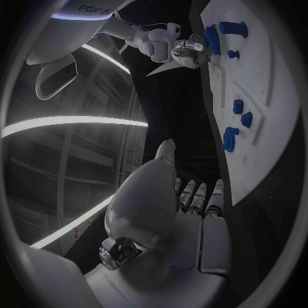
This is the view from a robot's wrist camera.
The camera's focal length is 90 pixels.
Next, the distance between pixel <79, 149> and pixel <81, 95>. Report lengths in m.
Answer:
They're about 1.19 metres apart.
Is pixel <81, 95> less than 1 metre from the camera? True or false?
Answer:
False.
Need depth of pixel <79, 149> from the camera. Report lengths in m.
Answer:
Approximately 1.43 metres.
